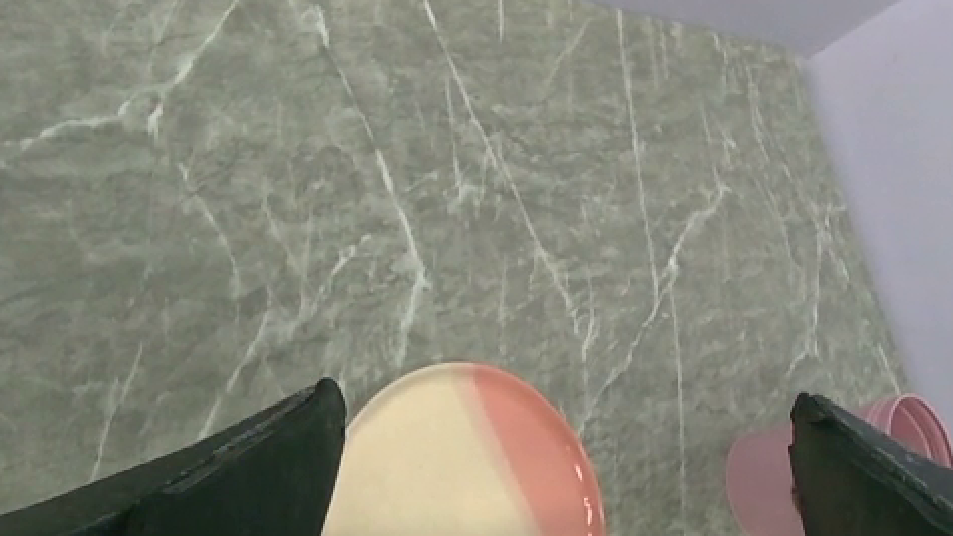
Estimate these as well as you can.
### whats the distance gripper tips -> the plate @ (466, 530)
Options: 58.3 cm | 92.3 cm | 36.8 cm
36.8 cm

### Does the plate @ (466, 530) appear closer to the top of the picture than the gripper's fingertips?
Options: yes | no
no

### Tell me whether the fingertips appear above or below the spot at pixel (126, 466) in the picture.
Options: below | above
above

